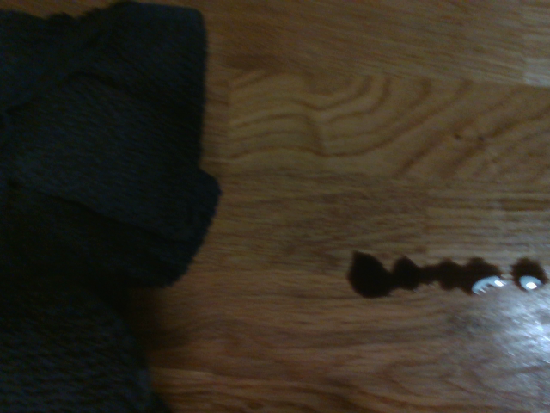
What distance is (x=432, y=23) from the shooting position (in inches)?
10.19

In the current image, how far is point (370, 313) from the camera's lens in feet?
0.779

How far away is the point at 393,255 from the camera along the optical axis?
24.2cm

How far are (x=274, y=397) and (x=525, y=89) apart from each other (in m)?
0.186

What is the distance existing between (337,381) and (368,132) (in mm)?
116

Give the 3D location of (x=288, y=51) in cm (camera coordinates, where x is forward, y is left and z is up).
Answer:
(26.0, -0.6, 7.5)

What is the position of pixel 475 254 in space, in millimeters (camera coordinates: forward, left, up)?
(239, -91, -24)

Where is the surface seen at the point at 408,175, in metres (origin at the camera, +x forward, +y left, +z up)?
(0.247, -0.063, 0.013)

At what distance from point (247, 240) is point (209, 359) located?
5.6 centimetres

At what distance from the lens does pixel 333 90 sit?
255 mm

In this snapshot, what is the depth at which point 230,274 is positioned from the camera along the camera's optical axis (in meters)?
0.243

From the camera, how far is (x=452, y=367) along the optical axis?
0.760 ft

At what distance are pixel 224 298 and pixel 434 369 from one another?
0.098 metres

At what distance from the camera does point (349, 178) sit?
248mm

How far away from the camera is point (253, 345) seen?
0.776ft

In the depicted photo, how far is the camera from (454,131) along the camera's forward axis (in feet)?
0.817

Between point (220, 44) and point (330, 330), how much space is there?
14.9 cm

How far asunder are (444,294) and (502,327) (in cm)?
2.8
